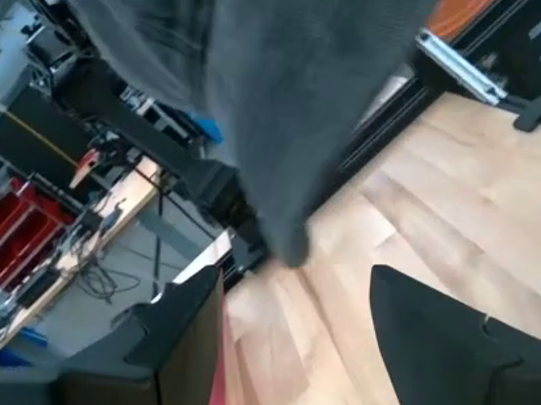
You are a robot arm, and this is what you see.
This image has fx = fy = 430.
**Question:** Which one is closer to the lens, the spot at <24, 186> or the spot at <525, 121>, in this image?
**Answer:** The spot at <525, 121>

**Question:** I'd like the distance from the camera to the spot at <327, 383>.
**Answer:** 453 millimetres

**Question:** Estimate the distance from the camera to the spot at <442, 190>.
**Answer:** 521 millimetres

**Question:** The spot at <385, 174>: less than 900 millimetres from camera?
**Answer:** Yes

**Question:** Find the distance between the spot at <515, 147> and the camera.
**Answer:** 482 millimetres

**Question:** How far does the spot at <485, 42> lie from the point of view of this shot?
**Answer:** 624 millimetres

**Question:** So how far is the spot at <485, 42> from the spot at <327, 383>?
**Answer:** 522 millimetres

